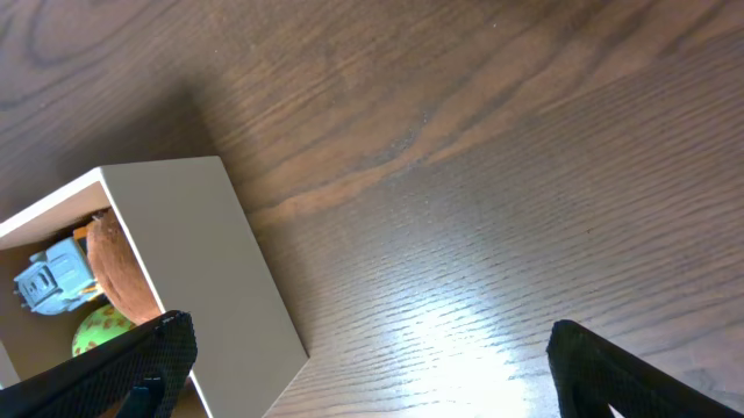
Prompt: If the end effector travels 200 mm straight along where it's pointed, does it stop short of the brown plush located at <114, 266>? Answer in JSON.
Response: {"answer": false}

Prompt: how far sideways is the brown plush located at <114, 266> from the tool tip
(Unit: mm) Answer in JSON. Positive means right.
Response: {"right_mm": -161}

